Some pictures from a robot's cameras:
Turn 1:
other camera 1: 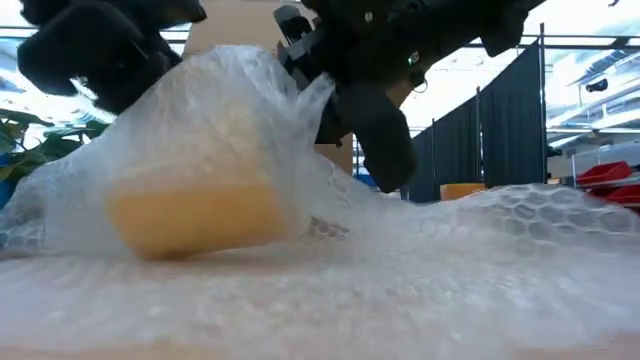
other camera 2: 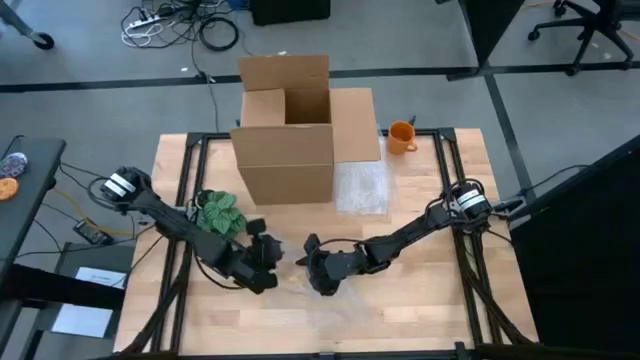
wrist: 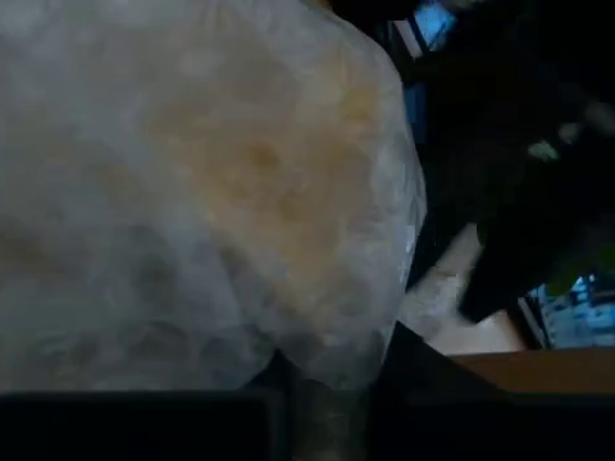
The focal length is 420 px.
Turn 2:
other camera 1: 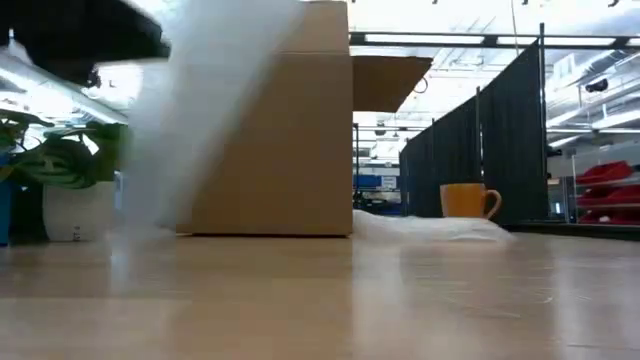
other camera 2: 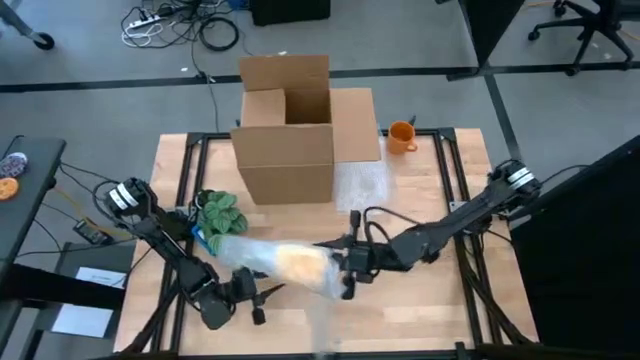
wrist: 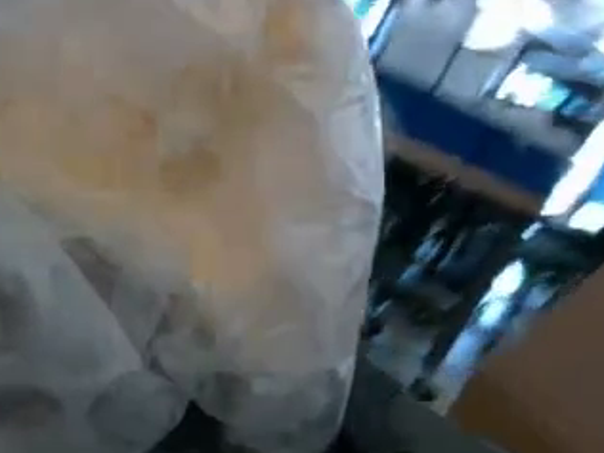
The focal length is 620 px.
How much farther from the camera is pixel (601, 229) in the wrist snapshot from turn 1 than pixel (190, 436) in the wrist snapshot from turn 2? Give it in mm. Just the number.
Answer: 94
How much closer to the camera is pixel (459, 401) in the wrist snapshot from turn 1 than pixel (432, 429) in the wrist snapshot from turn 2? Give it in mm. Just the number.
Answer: 24
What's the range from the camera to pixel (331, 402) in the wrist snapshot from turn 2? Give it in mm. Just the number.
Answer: 71
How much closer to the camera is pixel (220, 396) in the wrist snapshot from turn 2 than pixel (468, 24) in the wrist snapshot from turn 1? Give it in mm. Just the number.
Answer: 65
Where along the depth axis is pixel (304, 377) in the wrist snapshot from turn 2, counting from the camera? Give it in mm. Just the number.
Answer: 72
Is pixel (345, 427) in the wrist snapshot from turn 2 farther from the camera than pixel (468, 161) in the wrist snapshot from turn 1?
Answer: No.
